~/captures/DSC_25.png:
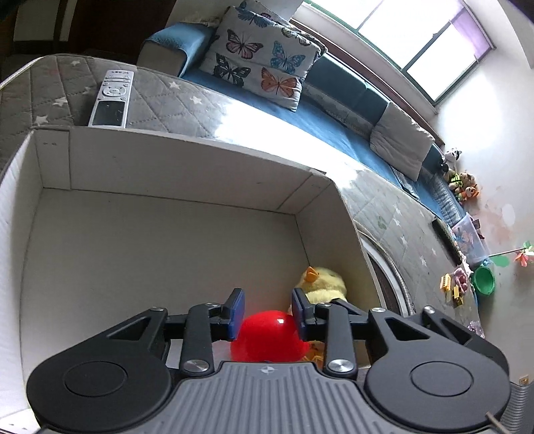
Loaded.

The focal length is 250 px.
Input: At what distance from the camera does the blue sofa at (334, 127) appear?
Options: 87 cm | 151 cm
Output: 151 cm
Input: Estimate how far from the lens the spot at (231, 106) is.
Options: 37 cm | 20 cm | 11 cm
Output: 37 cm
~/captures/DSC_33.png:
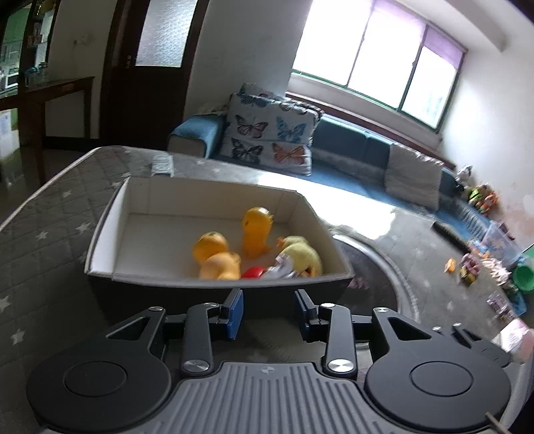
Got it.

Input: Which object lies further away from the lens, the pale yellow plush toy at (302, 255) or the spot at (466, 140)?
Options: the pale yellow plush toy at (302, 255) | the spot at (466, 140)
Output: the spot at (466, 140)
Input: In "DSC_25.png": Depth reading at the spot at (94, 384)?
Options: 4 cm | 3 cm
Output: 4 cm
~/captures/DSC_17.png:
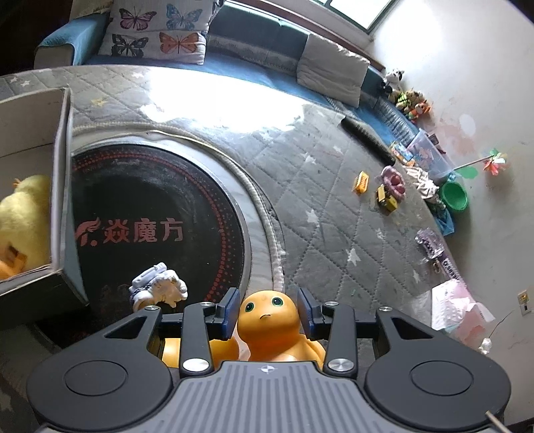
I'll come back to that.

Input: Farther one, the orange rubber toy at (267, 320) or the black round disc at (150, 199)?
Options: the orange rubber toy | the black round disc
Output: the black round disc
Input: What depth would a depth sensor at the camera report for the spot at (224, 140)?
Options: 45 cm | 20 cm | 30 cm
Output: 30 cm
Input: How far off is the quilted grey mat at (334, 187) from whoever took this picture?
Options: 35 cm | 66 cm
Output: 35 cm
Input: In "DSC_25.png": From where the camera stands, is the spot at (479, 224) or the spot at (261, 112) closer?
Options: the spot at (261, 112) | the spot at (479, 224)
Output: the spot at (261, 112)
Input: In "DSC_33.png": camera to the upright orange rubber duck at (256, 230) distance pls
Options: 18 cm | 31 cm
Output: 31 cm
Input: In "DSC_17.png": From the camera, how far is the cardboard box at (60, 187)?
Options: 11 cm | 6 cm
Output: 11 cm
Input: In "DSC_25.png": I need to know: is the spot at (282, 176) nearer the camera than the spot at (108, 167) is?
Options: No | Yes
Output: No
